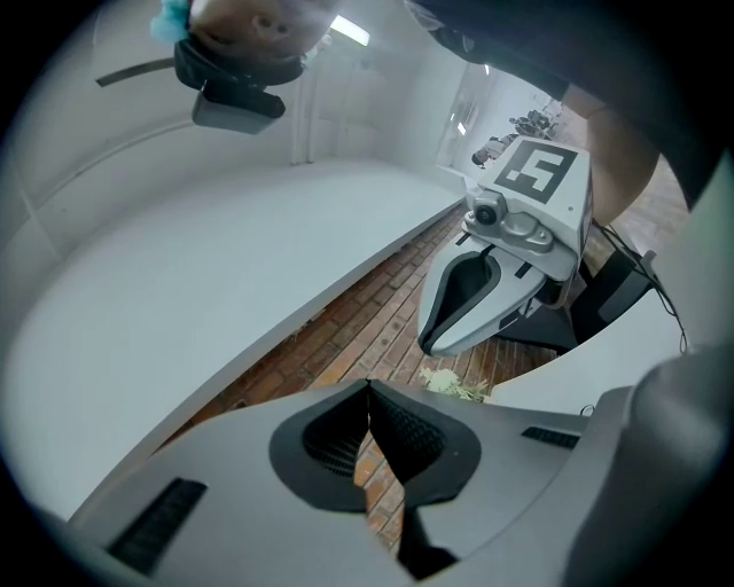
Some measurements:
What's the depth to point (220, 283)? A rough figure will do.
423 mm.
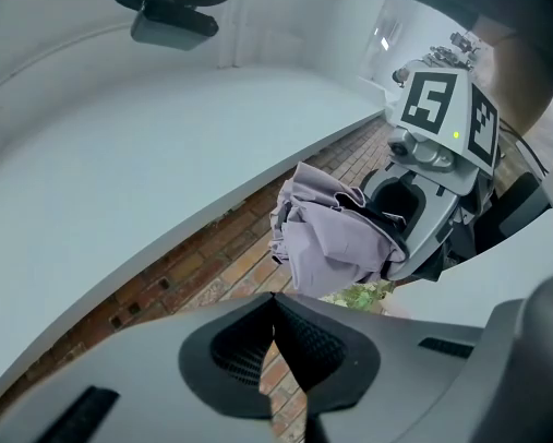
What's the depth to point (202, 92)? A rough figure will do.
815 mm.
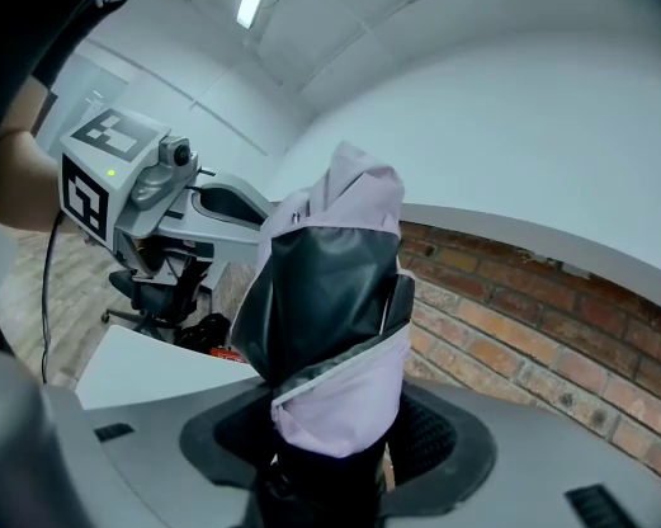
What's the depth to the umbrella at (334, 296)? A rough figure will do.
73 mm.
